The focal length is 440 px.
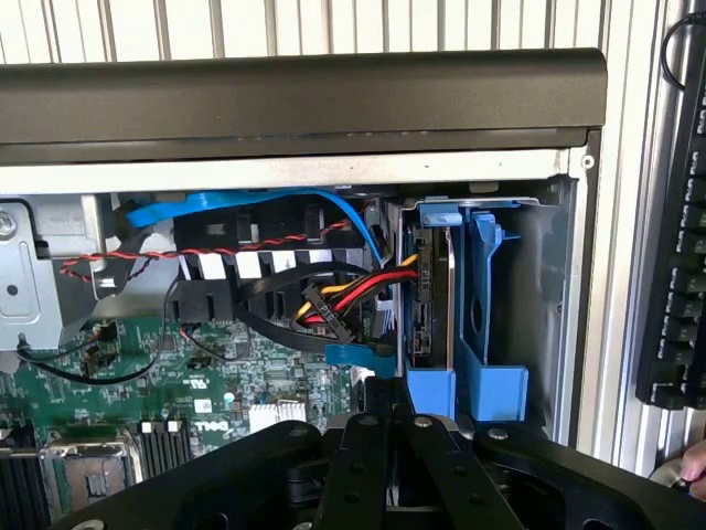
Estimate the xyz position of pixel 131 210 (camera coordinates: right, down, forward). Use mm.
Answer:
(-98, -26, 191)

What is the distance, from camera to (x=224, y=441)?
357mm

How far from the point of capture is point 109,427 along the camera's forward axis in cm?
35.4

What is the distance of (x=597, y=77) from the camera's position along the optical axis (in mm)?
159

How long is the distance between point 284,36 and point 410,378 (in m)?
0.263

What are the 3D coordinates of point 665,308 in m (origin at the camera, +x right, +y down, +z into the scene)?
(0.246, 0.030, 0.337)

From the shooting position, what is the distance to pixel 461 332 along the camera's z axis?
0.766 ft

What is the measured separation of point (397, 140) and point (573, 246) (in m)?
0.083

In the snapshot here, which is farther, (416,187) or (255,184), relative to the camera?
(416,187)

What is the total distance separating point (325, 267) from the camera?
0.239 m

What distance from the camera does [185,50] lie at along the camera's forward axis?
0.319 metres

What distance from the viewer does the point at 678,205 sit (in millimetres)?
322

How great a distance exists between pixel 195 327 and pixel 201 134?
7.87 inches

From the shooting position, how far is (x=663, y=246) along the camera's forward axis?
33.8 cm

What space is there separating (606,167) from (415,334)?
0.808 feet

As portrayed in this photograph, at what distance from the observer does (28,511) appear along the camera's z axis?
0.364 m

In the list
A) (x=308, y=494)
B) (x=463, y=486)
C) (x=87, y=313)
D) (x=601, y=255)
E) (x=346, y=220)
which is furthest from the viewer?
(x=601, y=255)

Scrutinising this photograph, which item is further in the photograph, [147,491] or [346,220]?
[346,220]

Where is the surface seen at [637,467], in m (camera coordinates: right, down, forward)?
(0.258, 0.179, 0.389)

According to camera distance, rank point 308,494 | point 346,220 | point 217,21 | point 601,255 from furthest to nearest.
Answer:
point 601,255 > point 217,21 > point 346,220 > point 308,494

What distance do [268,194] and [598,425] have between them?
36.3 cm

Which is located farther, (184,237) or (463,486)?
(184,237)

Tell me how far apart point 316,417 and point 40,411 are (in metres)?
0.225
